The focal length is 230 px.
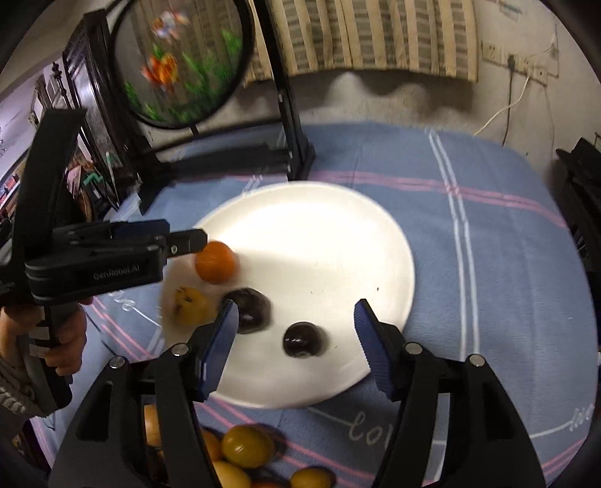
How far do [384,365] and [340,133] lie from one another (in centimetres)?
43.6

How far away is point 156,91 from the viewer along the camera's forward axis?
0.27 m

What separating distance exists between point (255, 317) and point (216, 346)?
10.6 centimetres

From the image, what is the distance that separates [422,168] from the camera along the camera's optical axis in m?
0.29

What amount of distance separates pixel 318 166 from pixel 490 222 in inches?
10.45

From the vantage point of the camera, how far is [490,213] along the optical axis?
0.21 metres

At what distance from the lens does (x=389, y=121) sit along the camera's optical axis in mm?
796

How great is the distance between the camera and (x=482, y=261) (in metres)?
0.18

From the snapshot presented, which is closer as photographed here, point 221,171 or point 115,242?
point 115,242

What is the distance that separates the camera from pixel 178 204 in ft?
1.25

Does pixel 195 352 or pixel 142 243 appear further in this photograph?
pixel 142 243

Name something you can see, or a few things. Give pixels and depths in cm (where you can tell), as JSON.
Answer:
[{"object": "blue checked tablecloth", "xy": [488, 187], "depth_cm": 23.6}, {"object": "striped curtain", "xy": [375, 38]}]

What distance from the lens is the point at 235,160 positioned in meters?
0.36

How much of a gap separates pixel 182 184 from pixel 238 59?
0.29 metres

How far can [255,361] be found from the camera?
181 millimetres

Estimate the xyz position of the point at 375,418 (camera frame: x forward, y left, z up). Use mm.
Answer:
(133, -60, -133)

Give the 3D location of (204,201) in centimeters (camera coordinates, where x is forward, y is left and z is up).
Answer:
(36.5, 15.8, 7.4)

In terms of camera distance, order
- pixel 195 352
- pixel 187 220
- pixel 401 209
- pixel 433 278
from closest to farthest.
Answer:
pixel 195 352 < pixel 433 278 < pixel 401 209 < pixel 187 220
